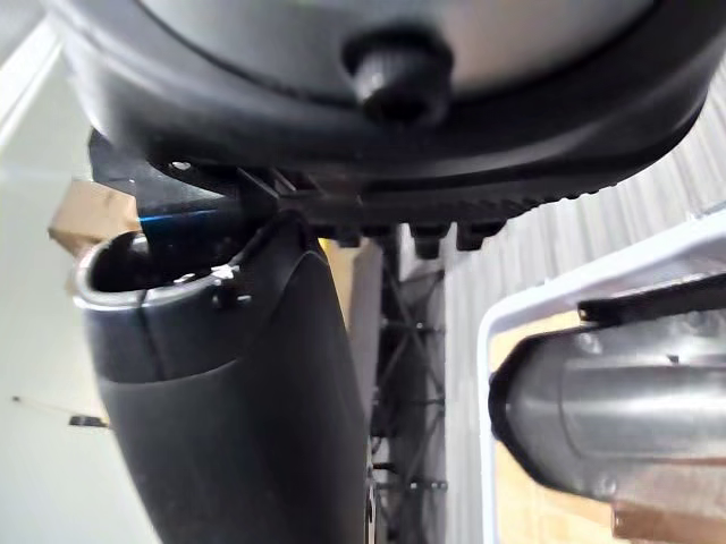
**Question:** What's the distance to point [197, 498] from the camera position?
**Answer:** 6 centimeters

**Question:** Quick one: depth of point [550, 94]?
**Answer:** 6 centimeters

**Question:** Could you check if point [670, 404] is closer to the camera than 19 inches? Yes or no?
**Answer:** Yes

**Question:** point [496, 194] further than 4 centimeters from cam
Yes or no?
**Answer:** Yes

